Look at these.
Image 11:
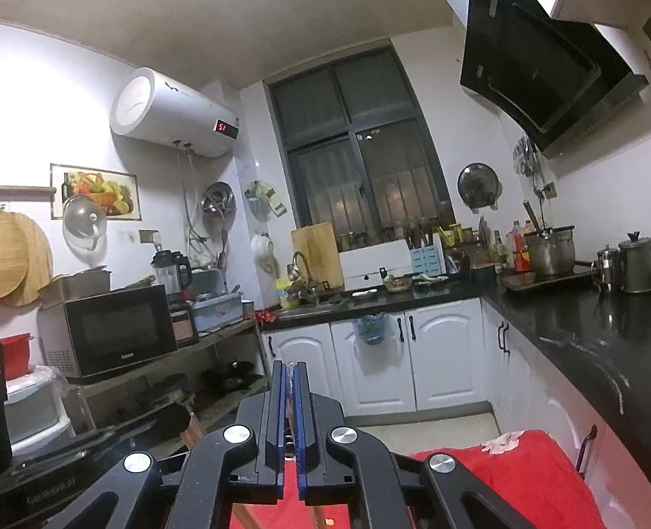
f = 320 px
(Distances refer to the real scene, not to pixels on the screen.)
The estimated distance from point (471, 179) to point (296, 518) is 2.07 m.
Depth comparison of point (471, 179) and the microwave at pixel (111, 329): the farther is point (471, 179).
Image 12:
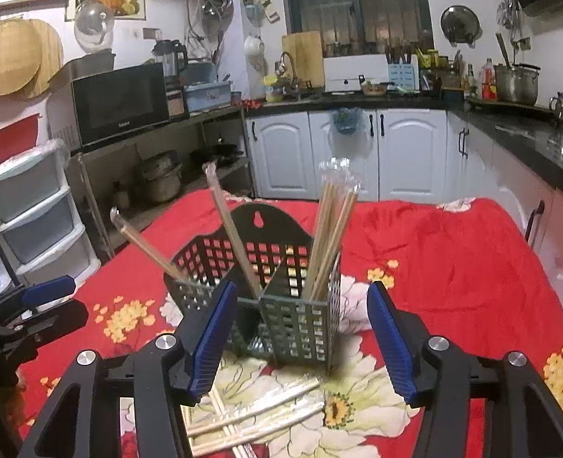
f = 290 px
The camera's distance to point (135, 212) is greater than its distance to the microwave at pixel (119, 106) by 0.33 m.
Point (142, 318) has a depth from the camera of 0.38 m.
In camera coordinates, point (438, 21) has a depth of 1.40 m.
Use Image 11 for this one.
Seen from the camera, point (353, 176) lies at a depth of 2.37 m.
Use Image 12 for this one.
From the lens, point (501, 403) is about 0.05 m away.
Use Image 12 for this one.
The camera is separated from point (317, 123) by 1.62 m.
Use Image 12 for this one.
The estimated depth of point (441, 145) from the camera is 1.38 m.
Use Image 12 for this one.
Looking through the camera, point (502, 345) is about 0.23 m away.
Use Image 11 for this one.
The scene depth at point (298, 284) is 2.19 m.
